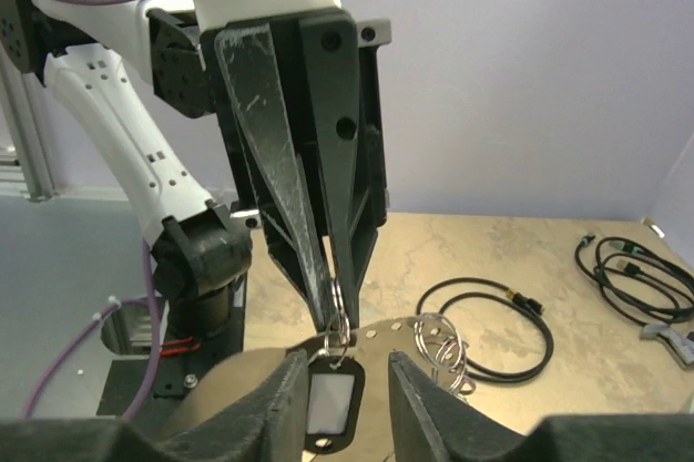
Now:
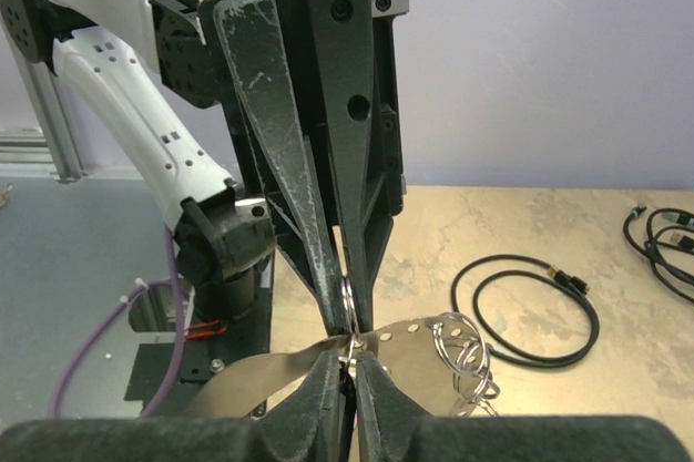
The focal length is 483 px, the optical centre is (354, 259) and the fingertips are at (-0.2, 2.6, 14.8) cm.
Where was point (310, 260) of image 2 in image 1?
[302, 267]
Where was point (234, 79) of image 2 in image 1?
[232, 101]
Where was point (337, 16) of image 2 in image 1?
[327, 46]
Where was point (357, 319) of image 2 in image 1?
[346, 317]
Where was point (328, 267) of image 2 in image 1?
[319, 272]
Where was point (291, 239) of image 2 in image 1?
[282, 248]
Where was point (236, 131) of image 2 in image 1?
[233, 148]
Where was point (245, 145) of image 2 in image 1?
[241, 162]
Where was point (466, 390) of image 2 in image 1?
[443, 384]
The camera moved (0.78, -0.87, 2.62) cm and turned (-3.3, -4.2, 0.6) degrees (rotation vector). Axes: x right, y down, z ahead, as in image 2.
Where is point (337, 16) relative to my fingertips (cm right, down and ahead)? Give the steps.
Same point in image 1: (327, 46)
Lens distortion: small
With the camera's turn undone = (327, 46) rotated by (3.3, 4.2, -0.6) degrees = (360, 12)
Disparity in x = 360 − 337 = 23 px
Pixels from centre = 360 − 354 = 6 px
Depth = (focal length × move right − pixels from centre × move ahead) / disparity = (483 × 0.78 − 6 × 2.62) / 23 = (376.74 − 15.72) / 23 = 361.02 / 23 = 15.7 cm
Right of the camera = (x − centre x) × depth / focal length = (337 − 354) × 15.7 / 483 = -0.6 cm
Down from the camera = (y − centre y) × depth / focal length = (16 − 259) × 15.7 / 483 = -7.9 cm
Offset = (right, down, depth) − fingertips = (-0.6, -7.9, 15.7) − (-0.2, 2.6, 14.8) = (-0.4, -10.5, 0.9) cm
Between the fingers? no
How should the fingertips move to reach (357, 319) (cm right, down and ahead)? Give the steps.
Same point in image 1: (346, 317)
Lens distortion: small
With the camera's turn undone = (346, 317) rotated by (3.3, 4.2, -0.6) degrees = (382, 289)
Disparity in y = 289 − 319 = -30 px
Pixels from centre = 289 − 259 = 30 px
Depth = (focal length × move down − pixels from centre × move ahead) / disparity = (483 × (-0.87) − 30 × 2.62) / (-30) = (-420.21 − 78.6) / (-30) = -498.81 / (-30) = 16.6 cm
Right of the camera = (x − centre x) × depth / focal length = (357 − 354) × 16.6 / 483 = 0.1 cm
Down from the camera = (y − centre y) × depth / focal length = (319 − 259) × 16.6 / 483 = 2.1 cm
Offset = (right, down, depth) − fingertips = (0.1, 2.1, 16.6) − (-0.2, 2.6, 14.8) = (0.3, -0.5, 1.8) cm
Between the fingers? no
